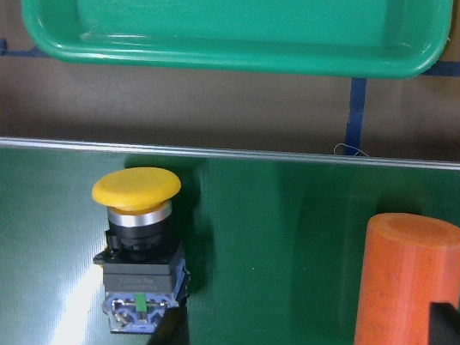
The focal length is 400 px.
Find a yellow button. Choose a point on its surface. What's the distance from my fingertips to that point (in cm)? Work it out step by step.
Where the fingertips would meet: pixel (305, 313), depth ≈ 16.0 cm
Yellow button: pixel (138, 189), depth ≈ 18.1 cm
Forward = object depth − fingertip depth = 18.1 − 16.0 = 2.1 cm
Right of the fingertips ≈ -7.4 cm
Down from the fingertips ≈ -4.9 cm
Total distance = √(forward² + right² + down²) = √(2.1² + (-7.4)² + (-4.9)²) = 9.1 cm
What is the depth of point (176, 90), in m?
0.264
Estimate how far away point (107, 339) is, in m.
0.220
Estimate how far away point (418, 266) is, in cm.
16.9
